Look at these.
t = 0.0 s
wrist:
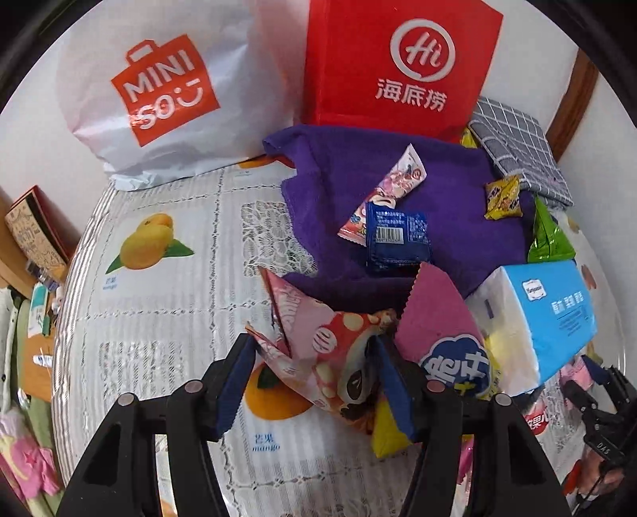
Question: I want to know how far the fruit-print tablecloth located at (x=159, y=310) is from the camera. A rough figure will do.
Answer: Its depth is about 15 cm.

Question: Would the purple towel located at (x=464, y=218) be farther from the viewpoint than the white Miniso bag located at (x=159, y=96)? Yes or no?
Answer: yes

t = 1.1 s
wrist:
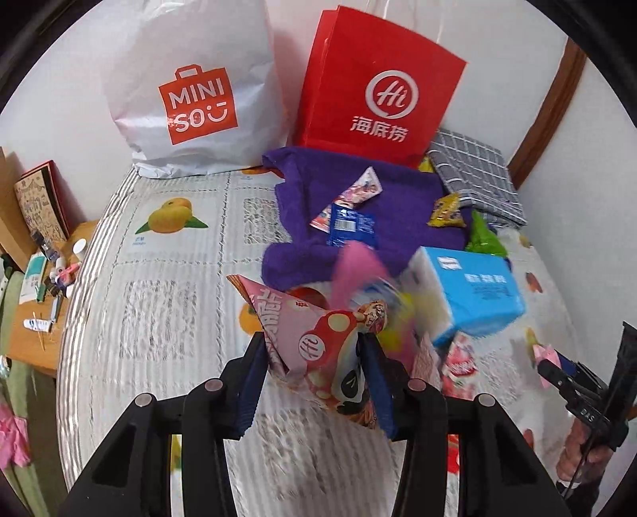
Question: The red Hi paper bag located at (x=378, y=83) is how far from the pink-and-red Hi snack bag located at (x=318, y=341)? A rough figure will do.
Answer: It comes to 35 cm.

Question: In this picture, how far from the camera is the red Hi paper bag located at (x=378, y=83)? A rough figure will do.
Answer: 26 cm.

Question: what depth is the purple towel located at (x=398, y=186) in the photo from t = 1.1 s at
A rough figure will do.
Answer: Roughly 39 cm.

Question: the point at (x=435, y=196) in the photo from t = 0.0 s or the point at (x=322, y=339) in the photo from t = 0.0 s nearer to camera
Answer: Looks like the point at (x=322, y=339) in the photo from t = 0.0 s.

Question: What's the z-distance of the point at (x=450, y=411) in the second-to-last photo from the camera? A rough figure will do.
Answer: I'd estimate 6 cm.

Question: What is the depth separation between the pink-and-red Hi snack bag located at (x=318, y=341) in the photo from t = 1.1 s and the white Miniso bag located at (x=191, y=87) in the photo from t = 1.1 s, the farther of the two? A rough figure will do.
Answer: I'd say 9 cm.

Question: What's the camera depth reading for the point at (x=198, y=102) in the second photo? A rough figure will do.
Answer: I'd say 22 cm.

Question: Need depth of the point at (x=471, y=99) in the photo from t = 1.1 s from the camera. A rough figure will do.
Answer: That's 37 cm.

